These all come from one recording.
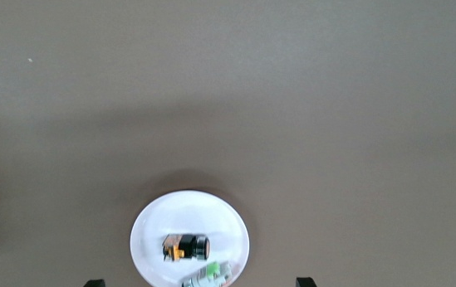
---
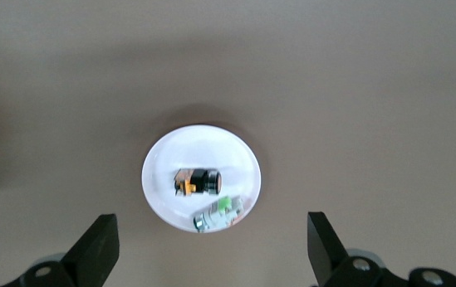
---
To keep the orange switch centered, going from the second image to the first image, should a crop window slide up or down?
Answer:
Down.
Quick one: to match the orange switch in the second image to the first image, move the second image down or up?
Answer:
Down.
